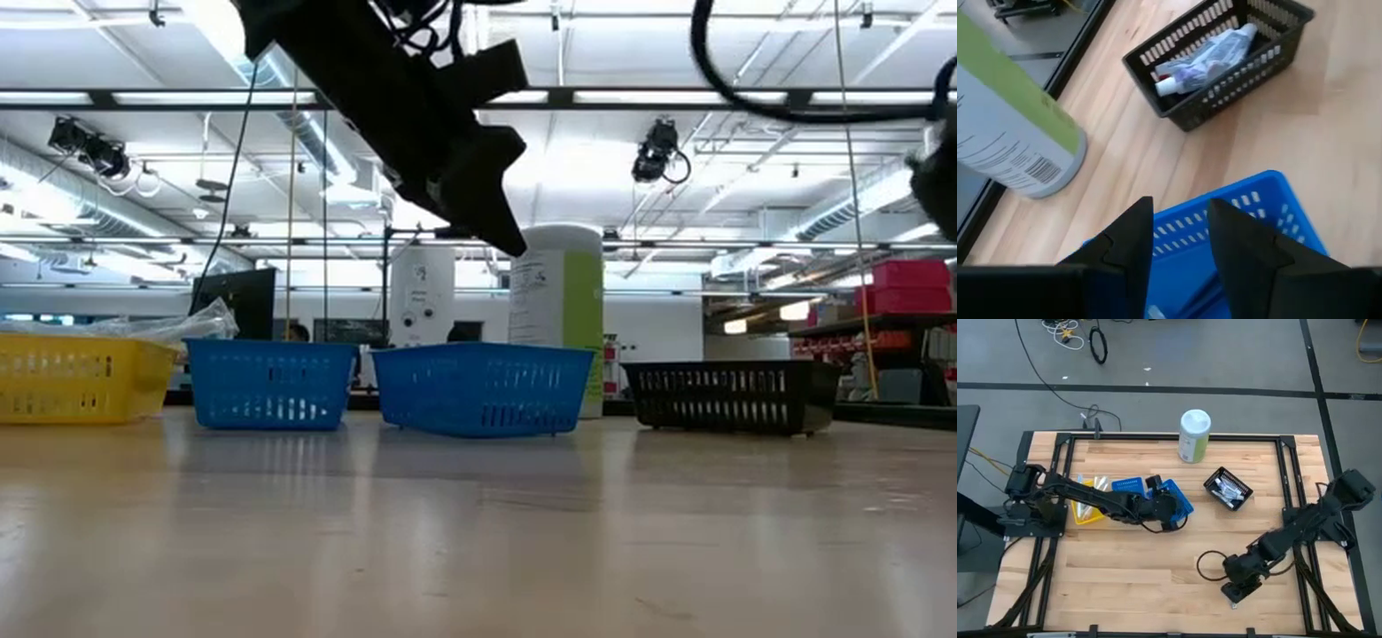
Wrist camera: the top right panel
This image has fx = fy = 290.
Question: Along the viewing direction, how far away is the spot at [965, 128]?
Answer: 8.9 in.

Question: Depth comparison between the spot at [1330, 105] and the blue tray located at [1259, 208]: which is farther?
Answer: The spot at [1330, 105].

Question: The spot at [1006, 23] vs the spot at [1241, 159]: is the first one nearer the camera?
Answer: Nope.

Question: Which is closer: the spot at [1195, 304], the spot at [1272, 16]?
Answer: The spot at [1195, 304].

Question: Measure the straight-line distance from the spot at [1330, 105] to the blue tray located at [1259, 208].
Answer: 4.7 in.

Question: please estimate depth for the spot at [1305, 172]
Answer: 9.3 in.

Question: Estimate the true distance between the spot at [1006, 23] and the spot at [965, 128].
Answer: 143.0 in.

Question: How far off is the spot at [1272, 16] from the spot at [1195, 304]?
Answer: 10.6 in.

